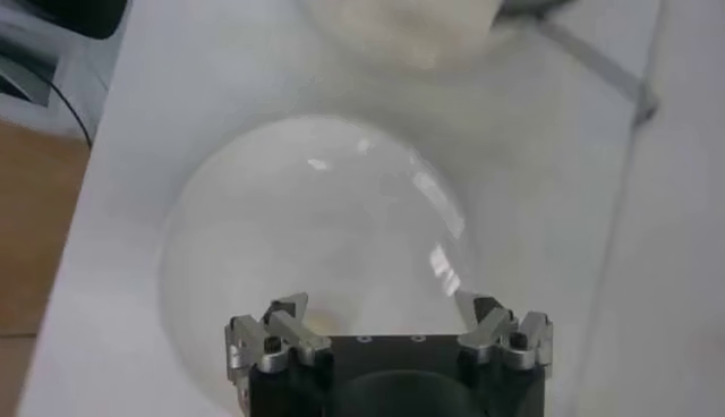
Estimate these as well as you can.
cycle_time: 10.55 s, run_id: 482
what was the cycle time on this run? The cycle time was 10.55 s.
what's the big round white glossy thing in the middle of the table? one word Plate
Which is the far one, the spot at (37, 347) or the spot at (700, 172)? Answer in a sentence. Between the spot at (37, 347) and the spot at (700, 172), the more distant from the lens is the spot at (700, 172).
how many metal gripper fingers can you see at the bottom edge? Two fingers
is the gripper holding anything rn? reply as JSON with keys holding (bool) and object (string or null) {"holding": false, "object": null}
